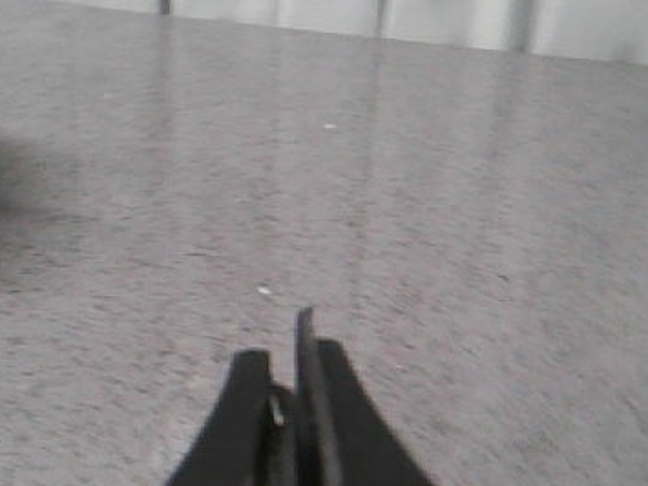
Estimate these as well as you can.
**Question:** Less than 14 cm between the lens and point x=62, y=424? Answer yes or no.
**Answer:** no

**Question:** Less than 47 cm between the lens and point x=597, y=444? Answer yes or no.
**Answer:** yes

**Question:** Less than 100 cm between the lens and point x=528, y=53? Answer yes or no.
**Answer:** yes

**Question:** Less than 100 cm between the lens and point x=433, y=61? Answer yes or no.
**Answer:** yes

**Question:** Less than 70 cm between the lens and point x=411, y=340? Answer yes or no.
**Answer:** yes

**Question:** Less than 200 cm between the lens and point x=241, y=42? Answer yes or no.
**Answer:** yes

